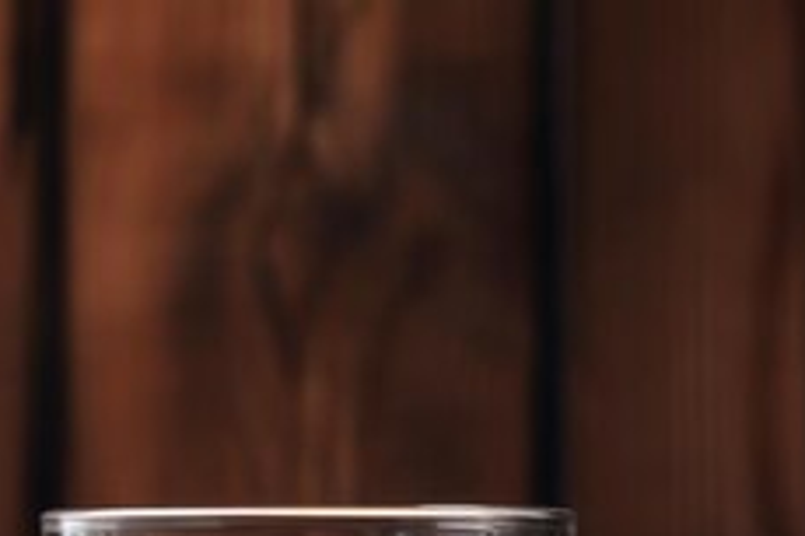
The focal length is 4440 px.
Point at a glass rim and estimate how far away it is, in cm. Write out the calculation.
Pixel: (306, 516)
Opposite edges: (47, 516), (572, 516)
Span in the image = 572 − 47 = 525 px
Real span ≈ 8.5 cm
Distance from the camera = focal length × real span / span in the image = 4440 × 8.5 / 525 = 71.9 cm
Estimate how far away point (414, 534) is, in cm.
71.8
